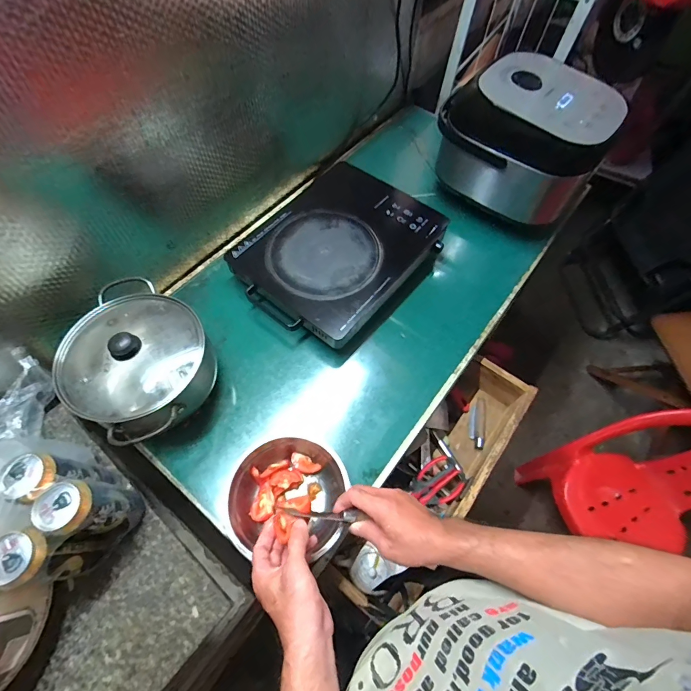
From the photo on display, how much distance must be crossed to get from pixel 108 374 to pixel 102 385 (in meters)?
0.019

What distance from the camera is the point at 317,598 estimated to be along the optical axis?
1.300 feet

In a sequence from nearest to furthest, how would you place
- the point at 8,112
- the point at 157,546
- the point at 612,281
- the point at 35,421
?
the point at 8,112
the point at 157,546
the point at 35,421
the point at 612,281

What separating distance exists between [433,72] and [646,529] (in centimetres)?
157.4

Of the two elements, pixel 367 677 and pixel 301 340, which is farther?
pixel 301 340

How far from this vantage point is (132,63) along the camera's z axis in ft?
1.706

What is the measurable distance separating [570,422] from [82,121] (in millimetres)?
1840

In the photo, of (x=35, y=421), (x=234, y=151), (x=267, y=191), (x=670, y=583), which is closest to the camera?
(x=670, y=583)

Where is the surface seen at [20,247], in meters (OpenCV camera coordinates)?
(-0.470, -0.142, 0.533)

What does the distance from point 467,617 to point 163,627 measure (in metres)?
0.457

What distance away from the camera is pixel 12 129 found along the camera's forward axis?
0.456 metres

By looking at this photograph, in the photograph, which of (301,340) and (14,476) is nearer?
(14,476)

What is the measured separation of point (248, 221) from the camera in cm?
90.9

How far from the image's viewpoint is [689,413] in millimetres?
1024

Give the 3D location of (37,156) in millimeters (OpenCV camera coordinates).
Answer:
(-411, -252, 492)

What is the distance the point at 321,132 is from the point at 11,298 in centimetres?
77.4

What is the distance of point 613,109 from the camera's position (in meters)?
0.749

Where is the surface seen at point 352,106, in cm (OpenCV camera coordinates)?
(1.9, -65.0, 100.2)

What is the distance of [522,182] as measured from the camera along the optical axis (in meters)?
0.795

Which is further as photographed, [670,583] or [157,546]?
[157,546]

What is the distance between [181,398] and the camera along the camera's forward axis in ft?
1.860

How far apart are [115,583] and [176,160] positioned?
0.694 meters

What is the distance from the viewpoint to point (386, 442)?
64.9 cm
